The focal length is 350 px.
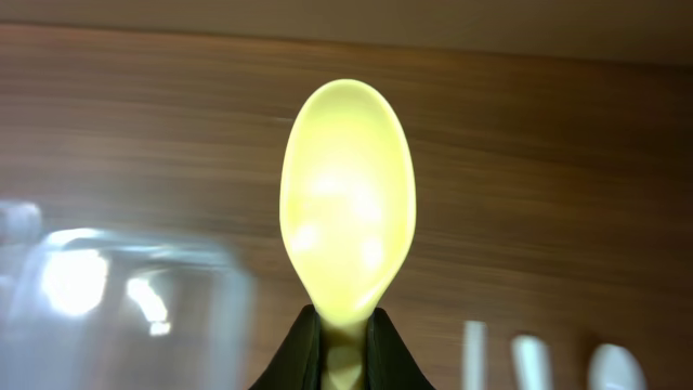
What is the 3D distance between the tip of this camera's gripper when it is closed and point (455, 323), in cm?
25.6

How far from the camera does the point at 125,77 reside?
39.2cm

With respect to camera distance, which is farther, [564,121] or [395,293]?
[564,121]

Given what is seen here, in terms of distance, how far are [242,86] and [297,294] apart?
23.3cm

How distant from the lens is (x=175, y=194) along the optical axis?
350mm

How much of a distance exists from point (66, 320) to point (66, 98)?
0.24 m

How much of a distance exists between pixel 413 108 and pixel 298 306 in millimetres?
236

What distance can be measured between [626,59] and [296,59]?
382mm

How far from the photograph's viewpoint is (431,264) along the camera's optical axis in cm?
33.2

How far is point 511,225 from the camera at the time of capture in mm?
345

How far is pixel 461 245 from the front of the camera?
1.108ft

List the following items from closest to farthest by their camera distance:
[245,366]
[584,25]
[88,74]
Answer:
1. [245,366]
2. [584,25]
3. [88,74]

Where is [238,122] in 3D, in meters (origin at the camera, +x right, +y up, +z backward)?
(-0.112, 0.076, -0.376)

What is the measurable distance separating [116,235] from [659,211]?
0.54 m

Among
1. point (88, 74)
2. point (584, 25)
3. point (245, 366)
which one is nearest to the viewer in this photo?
point (245, 366)

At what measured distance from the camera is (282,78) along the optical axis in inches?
15.50

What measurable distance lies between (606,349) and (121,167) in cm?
49.4

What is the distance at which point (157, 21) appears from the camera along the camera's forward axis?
1.323 feet

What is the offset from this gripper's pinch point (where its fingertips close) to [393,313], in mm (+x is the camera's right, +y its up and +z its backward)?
(46, -74, -223)

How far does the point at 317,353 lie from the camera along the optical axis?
7.4 centimetres

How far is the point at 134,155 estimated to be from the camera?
36.3 cm

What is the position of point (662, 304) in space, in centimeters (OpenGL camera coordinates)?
(29.6, -10.3, -32.3)

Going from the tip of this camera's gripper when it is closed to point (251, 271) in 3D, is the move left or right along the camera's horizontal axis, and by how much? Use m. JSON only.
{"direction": "left", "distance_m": 0.085}

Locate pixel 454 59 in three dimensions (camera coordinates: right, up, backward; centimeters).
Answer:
(12.9, 15.6, -40.6)

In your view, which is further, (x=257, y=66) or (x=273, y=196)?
(x=257, y=66)

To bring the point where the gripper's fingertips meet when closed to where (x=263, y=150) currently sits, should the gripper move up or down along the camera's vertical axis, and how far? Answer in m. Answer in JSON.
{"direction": "up", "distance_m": 0.080}
